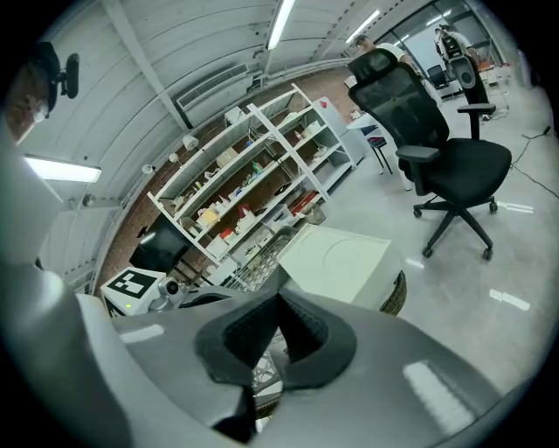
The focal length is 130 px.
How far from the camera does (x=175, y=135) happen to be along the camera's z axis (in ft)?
6.179

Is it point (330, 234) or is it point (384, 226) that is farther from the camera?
point (384, 226)

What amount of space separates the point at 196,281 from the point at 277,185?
7.841 ft

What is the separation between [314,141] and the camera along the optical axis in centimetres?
257.8

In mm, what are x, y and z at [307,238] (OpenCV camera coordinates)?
(72, 36, 336)

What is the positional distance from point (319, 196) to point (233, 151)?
148.0 cm

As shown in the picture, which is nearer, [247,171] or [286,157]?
[286,157]

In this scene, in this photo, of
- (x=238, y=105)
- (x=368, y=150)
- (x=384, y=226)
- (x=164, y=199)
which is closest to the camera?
(x=384, y=226)

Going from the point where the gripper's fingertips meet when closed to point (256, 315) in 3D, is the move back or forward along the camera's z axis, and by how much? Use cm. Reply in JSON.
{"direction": "back", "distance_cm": 3.3}

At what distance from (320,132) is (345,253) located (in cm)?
288.4

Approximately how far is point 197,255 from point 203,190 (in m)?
1.331

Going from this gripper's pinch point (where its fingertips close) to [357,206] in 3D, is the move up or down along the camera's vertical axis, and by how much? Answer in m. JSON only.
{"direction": "up", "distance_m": 0.269}

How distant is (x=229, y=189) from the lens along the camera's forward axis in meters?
2.267

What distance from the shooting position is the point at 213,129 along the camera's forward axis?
205.2 cm

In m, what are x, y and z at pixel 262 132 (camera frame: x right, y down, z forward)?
(-0.341, -1.799, 2.275)

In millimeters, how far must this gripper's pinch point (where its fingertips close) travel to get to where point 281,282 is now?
274

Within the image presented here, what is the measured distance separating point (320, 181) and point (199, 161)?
223.0 centimetres

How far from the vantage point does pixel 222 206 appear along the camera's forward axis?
1.774 metres

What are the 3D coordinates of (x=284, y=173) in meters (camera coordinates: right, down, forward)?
(0.088, -1.003, 2.514)

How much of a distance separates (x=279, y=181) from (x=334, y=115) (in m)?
1.715

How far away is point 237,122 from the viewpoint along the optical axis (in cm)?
159.7

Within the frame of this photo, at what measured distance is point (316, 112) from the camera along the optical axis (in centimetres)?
190.3

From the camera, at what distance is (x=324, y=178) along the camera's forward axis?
258.7 centimetres

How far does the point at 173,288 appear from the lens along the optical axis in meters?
0.136

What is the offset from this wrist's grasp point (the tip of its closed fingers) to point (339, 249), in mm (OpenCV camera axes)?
(118, -6, 125)

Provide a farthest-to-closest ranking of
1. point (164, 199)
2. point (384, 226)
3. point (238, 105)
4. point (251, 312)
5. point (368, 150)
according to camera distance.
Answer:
point (368, 150) > point (238, 105) > point (164, 199) > point (384, 226) > point (251, 312)
